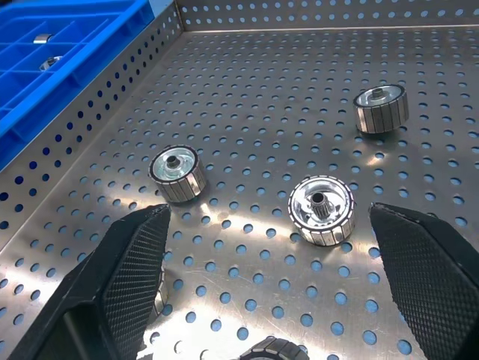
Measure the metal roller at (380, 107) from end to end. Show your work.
Real span: about 3.6 cm
Edges: (378, 86), (384, 131)
Span in the image = sqrt((384 - 378)^2 + (131 - 86)^2) = 45 px
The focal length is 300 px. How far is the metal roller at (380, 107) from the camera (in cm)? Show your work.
Distance from the camera = focal length * real span / span in the image = 300 * 3.6 / 45 = 24.0 cm
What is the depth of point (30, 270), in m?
0.222
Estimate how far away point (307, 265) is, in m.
0.189
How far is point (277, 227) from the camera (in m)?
0.210
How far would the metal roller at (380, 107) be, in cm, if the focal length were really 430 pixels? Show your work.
Distance from the camera = focal length * real span / span in the image = 430 * 3.6 / 45 = 34.4 cm
